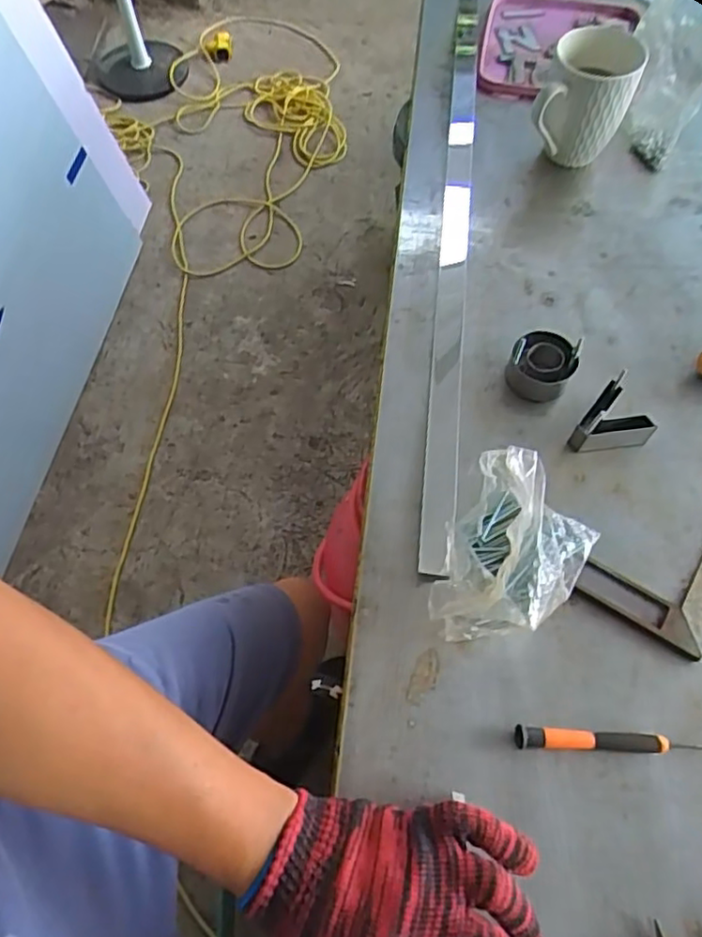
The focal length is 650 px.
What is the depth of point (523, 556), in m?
0.409
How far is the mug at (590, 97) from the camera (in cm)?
64.7
